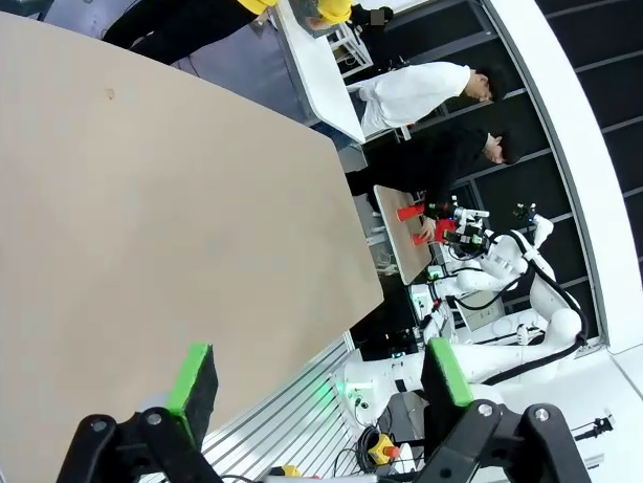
Input: Could you estimate how far the point at [212, 226] is from the camera? Give it in cm. No need to be exact.
Output: about 59cm
Input: What's nearer the camera in this picture, the point at [64, 168] or the point at [332, 268]?
Output: the point at [64, 168]
Input: is the point at [348, 240] nearer to camera compared to the point at [263, 367]
Output: no
Input: How far back from the lens is the point at [312, 398]? Give it in cm. No need to be exact.
Output: about 93cm
Input: Between the point at [332, 268] and the point at [263, 367], what's the distance? Give it in cm. No need to be exact.
Output: about 42cm
